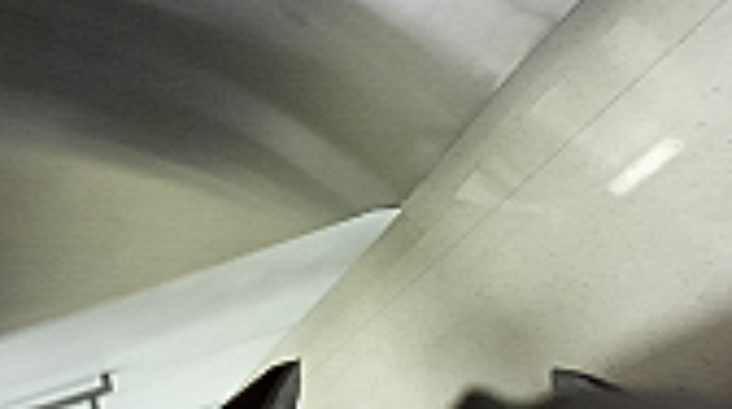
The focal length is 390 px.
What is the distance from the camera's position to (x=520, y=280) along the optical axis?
72.7cm

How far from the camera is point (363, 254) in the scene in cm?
97.2

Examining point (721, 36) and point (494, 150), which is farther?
point (494, 150)

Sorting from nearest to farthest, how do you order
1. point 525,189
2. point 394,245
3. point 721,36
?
point 721,36 < point 525,189 < point 394,245

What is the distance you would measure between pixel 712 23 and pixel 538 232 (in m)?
0.39

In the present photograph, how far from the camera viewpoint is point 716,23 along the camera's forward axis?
54.4 cm

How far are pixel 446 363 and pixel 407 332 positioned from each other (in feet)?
0.35

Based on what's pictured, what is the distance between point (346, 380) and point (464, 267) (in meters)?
0.48

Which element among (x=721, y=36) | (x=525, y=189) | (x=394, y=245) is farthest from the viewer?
(x=394, y=245)

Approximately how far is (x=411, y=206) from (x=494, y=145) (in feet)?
0.74

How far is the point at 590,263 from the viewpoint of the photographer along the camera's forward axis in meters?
0.66

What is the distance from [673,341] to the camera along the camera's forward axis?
58.5 centimetres

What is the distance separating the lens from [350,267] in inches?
39.52

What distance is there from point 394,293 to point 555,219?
0.39 m

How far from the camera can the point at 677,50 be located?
0.57m

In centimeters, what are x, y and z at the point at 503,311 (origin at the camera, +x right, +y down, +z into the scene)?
(26.3, 20.4, 74.9)

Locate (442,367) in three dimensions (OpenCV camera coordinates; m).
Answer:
(0.163, 0.347, 0.833)

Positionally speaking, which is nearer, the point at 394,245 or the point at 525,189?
the point at 525,189

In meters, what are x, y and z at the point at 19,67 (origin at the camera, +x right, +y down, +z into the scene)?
(-0.168, -0.067, 0.191)

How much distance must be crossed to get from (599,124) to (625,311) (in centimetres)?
30.4

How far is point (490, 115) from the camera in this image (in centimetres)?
72.6

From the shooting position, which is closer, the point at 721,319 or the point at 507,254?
the point at 721,319

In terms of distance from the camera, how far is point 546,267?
0.70 metres
